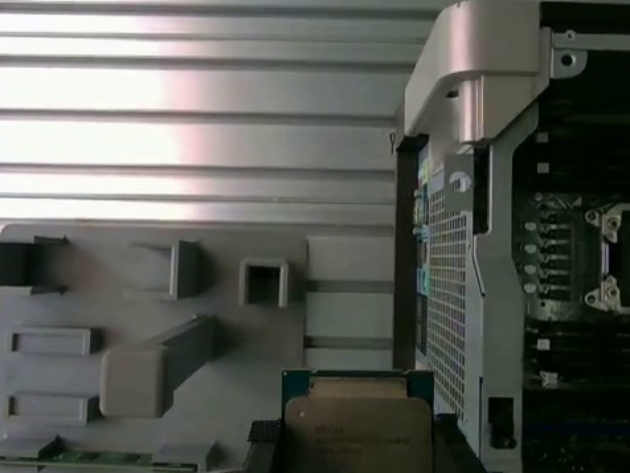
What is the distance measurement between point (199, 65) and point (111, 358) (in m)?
0.235

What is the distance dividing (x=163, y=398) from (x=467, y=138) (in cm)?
17.1

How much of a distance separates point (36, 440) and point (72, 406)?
0.126 ft

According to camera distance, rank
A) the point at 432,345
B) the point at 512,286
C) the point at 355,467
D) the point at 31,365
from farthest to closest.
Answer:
the point at 31,365, the point at 432,345, the point at 512,286, the point at 355,467

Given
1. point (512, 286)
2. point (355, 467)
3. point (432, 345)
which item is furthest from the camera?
point (432, 345)

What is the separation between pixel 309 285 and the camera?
1.235ft

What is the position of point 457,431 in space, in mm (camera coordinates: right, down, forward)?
(40, 55, 147)

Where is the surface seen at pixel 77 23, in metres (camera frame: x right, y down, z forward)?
(-0.175, -0.157, 0.388)

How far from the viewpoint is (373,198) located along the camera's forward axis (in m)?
0.378

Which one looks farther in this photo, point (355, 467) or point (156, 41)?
point (156, 41)

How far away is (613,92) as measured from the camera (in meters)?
0.277

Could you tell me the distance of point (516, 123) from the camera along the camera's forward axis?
22.0cm

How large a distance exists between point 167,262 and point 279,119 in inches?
5.11

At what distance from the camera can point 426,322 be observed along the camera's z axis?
1.046ft

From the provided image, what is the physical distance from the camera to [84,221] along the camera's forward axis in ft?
1.248

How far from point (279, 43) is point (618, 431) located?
0.353 metres

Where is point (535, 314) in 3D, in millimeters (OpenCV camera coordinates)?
(148, 53, 350)

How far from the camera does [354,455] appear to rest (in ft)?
0.493

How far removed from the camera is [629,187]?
1.148ft

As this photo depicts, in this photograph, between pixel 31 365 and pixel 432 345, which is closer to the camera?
pixel 432 345

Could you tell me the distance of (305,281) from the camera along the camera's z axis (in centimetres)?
37.2

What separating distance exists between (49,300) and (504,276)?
1.018ft

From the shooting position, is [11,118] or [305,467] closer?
[305,467]
